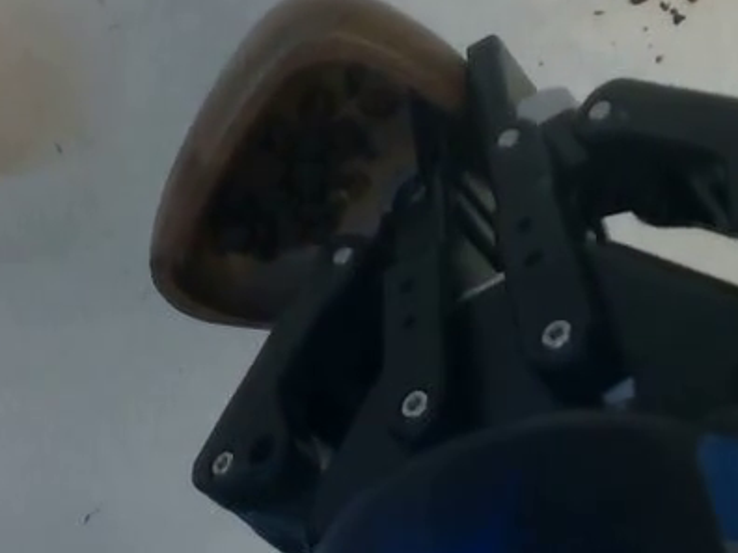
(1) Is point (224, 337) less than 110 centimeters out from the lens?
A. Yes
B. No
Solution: A.
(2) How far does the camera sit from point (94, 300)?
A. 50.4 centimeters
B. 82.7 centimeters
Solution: A.
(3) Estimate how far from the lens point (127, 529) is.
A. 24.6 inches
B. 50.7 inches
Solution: A.
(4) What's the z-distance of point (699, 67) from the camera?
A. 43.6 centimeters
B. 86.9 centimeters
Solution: A.
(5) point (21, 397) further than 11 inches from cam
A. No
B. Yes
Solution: B.
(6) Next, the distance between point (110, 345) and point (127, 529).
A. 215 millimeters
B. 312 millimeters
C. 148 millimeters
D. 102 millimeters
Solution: C.
